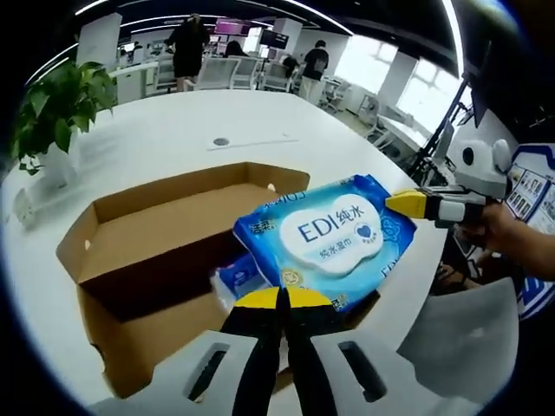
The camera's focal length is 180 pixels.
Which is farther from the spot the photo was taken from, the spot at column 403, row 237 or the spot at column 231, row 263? The spot at column 231, row 263.
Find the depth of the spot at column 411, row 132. Approx. 2108 millimetres.
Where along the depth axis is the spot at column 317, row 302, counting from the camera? Approx. 87 millimetres.
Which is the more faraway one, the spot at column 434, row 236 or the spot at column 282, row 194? The spot at column 434, row 236.
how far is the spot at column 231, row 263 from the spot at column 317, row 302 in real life Approx. 137 millimetres.
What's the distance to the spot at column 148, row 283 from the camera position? Approx. 144 millimetres.
